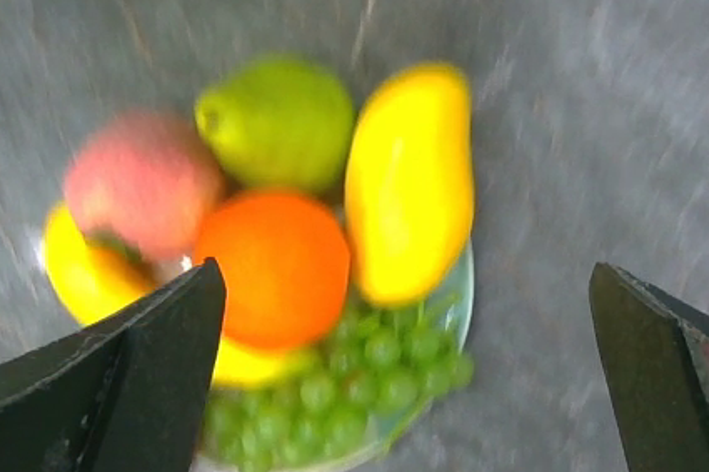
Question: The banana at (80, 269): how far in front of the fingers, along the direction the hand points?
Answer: It's 98 mm.

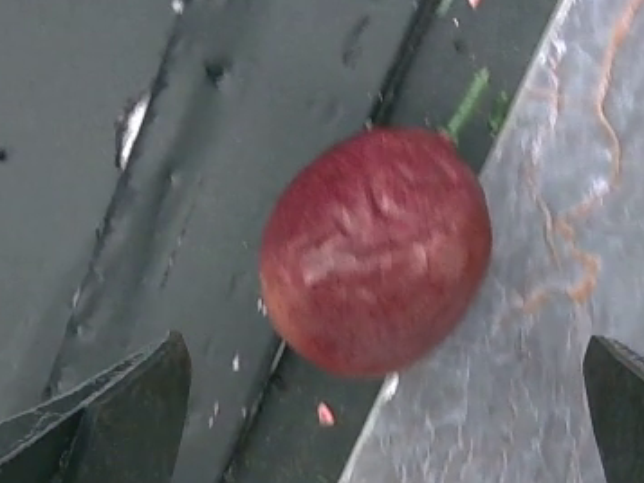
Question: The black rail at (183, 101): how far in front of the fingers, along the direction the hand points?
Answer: It's 84 mm.

